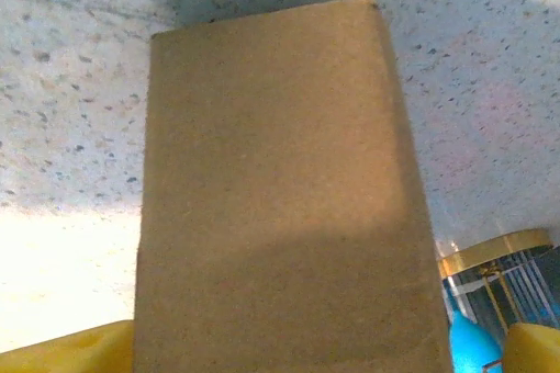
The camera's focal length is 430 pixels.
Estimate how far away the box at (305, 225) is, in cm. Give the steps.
True span ≈ 5.1 cm
Opposite edges: (142, 225), (429, 225)
Span in the image = 429 − 142 = 287 px
Depth = focal length × true span / span in the image = 430 × 5.1 / 287 = 7.6 cm
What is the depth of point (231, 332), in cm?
7.0
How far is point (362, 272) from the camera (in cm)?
7.1
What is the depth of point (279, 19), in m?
0.088
